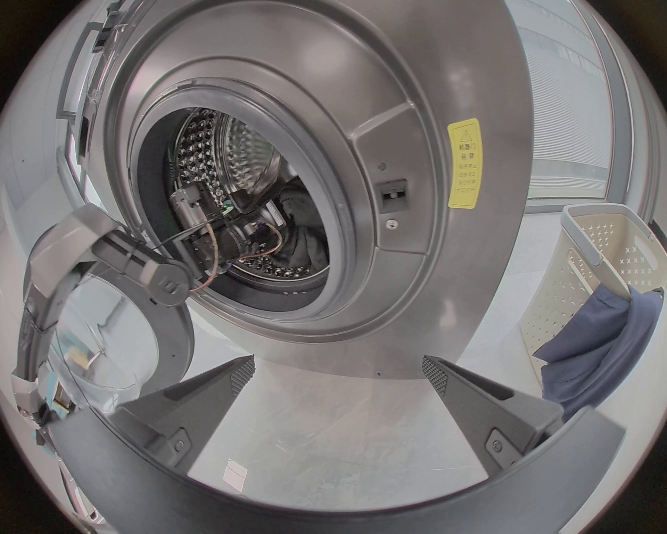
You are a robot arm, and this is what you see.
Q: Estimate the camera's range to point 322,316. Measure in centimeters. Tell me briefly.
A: Relative to the camera, point 322,316 sits at a depth of 23.9cm.
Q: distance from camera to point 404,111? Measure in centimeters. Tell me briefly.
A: Measured from the camera, point 404,111 is 7.4cm away.
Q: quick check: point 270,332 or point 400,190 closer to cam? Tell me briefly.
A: Of point 270,332 and point 400,190, the shallower in depth is point 400,190.
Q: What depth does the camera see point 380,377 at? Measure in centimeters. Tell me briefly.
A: The range from the camera to point 380,377 is 40.7cm.
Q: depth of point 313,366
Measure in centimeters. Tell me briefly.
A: The camera sees point 313,366 at a depth of 43.6cm.
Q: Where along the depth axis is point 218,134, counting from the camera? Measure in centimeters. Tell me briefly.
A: Point 218,134 has a depth from the camera of 35.4cm.
